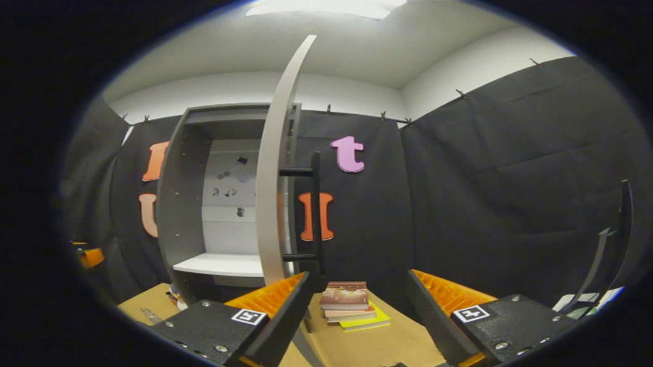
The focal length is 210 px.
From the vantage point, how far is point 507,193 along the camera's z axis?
575 mm

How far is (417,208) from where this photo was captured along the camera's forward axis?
1.065 m

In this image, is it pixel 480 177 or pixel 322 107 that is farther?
pixel 322 107

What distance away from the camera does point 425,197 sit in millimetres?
1022

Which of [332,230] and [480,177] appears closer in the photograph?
[480,177]

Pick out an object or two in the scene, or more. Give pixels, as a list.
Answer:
- cabinet door (273, 176)

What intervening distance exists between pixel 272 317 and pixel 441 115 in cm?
127.5

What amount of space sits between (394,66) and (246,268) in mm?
2491

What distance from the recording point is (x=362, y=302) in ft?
2.163

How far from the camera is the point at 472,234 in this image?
27.75 inches

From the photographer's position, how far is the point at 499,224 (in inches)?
23.25

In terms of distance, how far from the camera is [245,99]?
5.759 feet

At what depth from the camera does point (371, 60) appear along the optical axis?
1805mm

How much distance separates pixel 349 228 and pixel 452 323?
98.2 centimetres

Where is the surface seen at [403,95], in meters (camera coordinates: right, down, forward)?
(0.923, -1.296, 2.184)

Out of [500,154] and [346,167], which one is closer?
[500,154]

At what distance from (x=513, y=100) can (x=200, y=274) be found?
160.4 centimetres

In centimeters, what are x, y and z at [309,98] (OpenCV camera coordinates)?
(-20.2, -101.2, 193.5)
